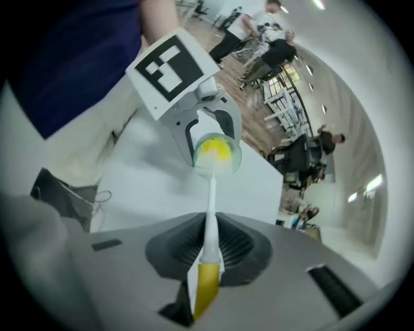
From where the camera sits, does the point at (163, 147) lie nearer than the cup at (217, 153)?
Nope.
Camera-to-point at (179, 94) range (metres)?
0.089 m.
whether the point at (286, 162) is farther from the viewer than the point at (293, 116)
Nope.
